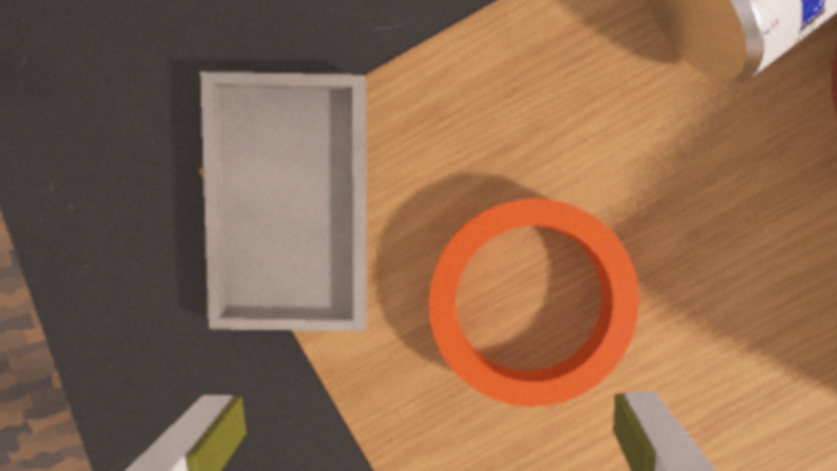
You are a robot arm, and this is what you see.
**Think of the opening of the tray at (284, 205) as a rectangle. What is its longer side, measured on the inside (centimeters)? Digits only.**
11.2

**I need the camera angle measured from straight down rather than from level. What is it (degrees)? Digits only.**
3

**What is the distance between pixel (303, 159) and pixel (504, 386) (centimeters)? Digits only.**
14.9

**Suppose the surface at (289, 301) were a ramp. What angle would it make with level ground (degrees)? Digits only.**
0

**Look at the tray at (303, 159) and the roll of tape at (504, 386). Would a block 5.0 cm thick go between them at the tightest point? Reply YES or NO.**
NO

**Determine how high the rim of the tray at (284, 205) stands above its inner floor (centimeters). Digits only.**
1.0

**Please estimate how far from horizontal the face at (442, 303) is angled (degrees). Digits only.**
0

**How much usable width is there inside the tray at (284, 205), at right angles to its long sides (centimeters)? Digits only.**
6.6

